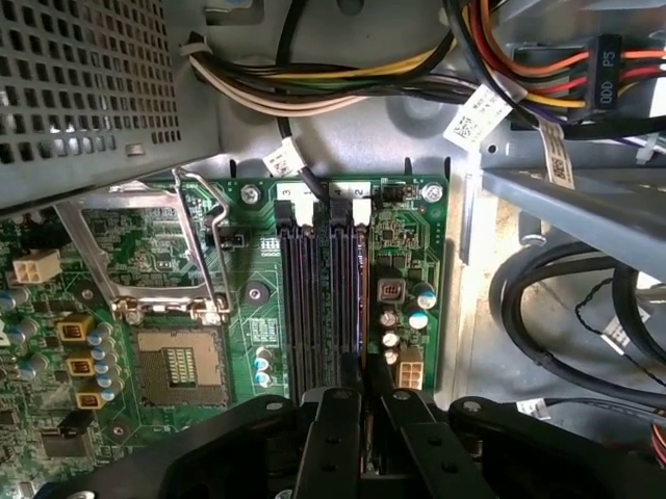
Question: What's the actual width across the CPU socket?
Answer: 4.0 cm

Question: Need depth of the CPU socket from the camera.
Answer: 19.1 cm

